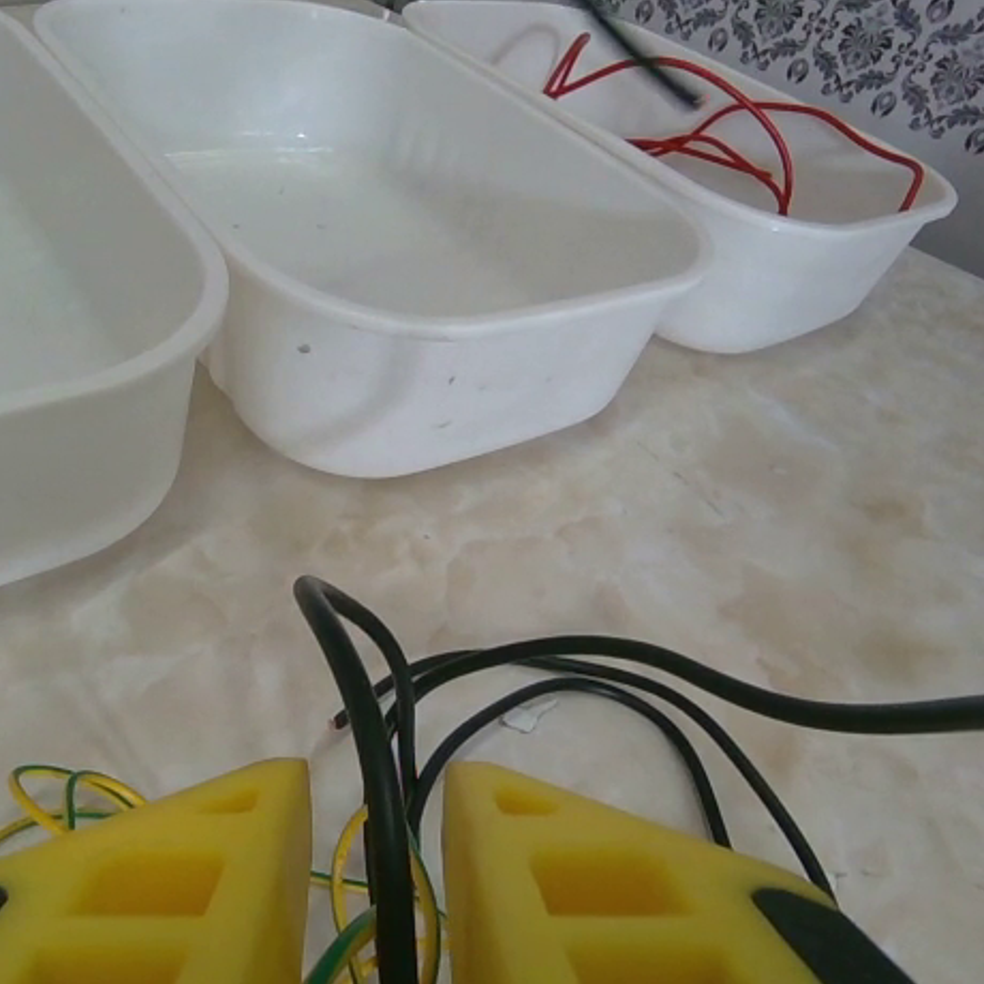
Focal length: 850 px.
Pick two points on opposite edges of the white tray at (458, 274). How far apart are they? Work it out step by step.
Actual size ~ 21.3 cm
Edges: (53, 50), (603, 405)
Apparent size = sqrt((603 - 53)**2 + (405 - 50)**2) = 655 px
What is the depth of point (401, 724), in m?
0.187
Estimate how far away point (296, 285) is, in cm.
19.5
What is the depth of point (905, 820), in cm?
19.7
